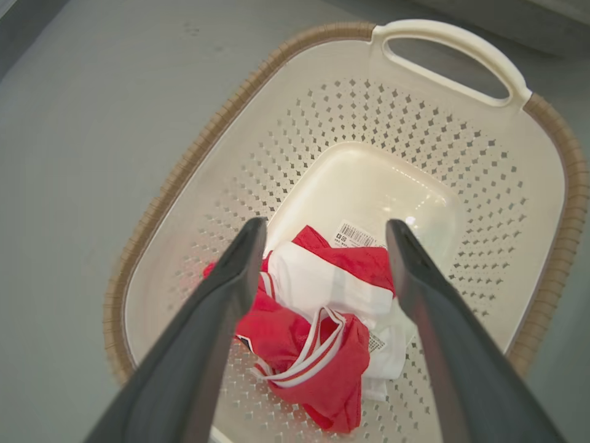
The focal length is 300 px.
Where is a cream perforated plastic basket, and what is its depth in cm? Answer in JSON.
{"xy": [351, 140], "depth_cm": 34.4}
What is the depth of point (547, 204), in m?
0.201
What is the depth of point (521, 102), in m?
0.199
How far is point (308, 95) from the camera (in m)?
0.267
